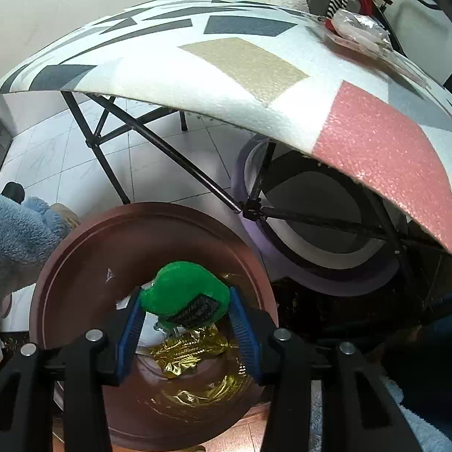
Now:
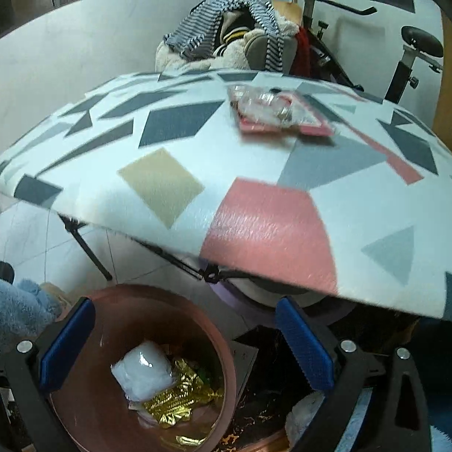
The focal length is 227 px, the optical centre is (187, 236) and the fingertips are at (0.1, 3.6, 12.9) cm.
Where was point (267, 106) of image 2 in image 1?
[366, 29]
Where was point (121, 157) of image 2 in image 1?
[181, 38]
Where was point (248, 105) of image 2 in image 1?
[343, 23]
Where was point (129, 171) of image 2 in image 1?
[196, 47]
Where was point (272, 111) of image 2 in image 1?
[371, 35]
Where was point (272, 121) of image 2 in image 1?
[371, 45]
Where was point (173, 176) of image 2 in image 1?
[260, 56]
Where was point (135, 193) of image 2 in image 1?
[210, 64]
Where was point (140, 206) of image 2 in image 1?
[219, 78]
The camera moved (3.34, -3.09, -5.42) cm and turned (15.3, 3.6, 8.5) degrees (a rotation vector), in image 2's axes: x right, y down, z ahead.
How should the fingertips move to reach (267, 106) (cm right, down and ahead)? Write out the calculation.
Same point in image 1: (366, 29)
Lens distortion: too large to triangulate
Estimated depth ≈ 17.1 cm
Right of the camera ≈ 7.3 cm
Down from the camera ≈ -11.8 cm
Offset = (right, down, depth) - fingertips = (7.3, -11.8, 17.1) - (0.1, 3.6, 12.9) = (7.2, -15.4, 4.2) cm
Between the fingers? no
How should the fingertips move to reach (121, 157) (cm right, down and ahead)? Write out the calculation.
Same point in image 1: (181, 38)
Lens distortion: too large to triangulate
Estimated depth ≈ 21.3 cm
Right of the camera ≈ -6.6 cm
Down from the camera ≈ -8.0 cm
Offset = (right, down, depth) - fingertips = (-6.6, -8.0, 21.3) - (0.1, 3.6, 12.9) = (-6.7, -11.6, 8.4) cm
Between the fingers? no
